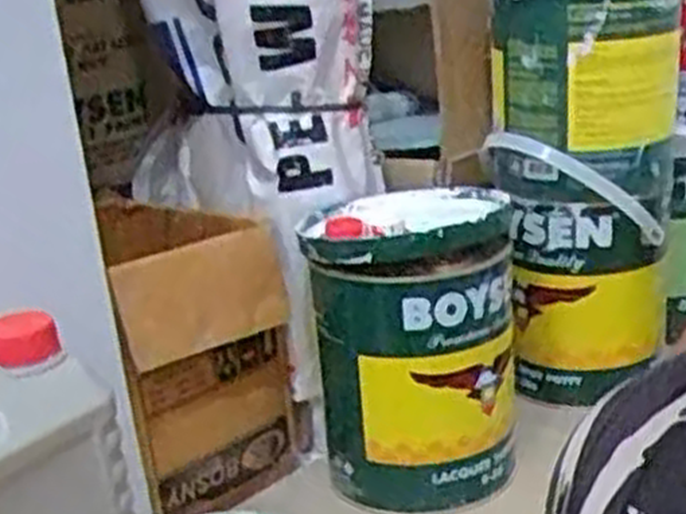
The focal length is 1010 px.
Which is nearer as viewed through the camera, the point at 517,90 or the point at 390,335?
the point at 390,335

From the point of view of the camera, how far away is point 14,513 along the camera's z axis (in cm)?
54.6

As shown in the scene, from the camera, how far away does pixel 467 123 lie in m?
0.98

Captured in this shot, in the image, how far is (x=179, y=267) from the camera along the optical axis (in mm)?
817

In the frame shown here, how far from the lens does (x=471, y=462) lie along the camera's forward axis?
804 mm

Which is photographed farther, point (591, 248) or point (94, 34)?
point (94, 34)

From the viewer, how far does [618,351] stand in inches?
37.89

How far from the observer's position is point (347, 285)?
0.79 meters

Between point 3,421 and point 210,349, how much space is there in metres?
0.29

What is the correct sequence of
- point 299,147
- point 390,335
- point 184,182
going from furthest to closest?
point 184,182 > point 299,147 > point 390,335

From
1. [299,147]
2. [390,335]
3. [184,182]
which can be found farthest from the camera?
[184,182]

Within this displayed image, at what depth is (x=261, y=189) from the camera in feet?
3.01

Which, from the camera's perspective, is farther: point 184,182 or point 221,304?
point 184,182

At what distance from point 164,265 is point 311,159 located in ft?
0.56

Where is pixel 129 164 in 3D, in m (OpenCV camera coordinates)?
(-0.224, -0.096, 1.095)

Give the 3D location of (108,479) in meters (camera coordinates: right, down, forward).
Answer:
(-0.140, 0.134, 0.606)

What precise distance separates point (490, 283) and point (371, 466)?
0.18 m

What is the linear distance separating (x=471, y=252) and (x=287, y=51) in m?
0.25

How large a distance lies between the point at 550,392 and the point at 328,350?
0.875 feet

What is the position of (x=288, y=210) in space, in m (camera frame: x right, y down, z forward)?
(-0.047, -0.040, 0.895)

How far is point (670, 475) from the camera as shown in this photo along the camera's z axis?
0.647 ft

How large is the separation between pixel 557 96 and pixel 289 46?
0.23 m

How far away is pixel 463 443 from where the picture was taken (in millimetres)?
786
